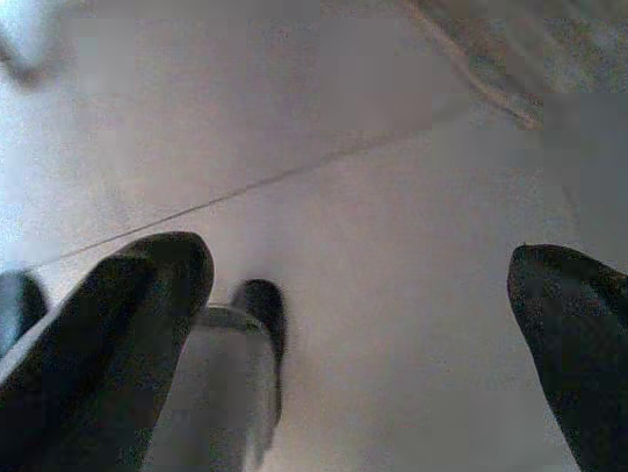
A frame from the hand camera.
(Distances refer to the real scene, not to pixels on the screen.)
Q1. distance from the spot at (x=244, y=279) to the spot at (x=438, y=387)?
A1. 27.8 centimetres

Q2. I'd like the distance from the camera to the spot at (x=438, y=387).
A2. 59.5 centimetres

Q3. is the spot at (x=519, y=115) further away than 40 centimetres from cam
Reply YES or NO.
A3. YES

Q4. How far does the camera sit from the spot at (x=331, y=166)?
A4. 59.3 centimetres

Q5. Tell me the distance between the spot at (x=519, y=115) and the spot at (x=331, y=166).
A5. 25.3 centimetres

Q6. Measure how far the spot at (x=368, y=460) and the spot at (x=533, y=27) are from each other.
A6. 59.1 centimetres

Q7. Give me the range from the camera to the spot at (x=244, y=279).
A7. 59.4 centimetres

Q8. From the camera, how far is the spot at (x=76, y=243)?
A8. 58.9 centimetres

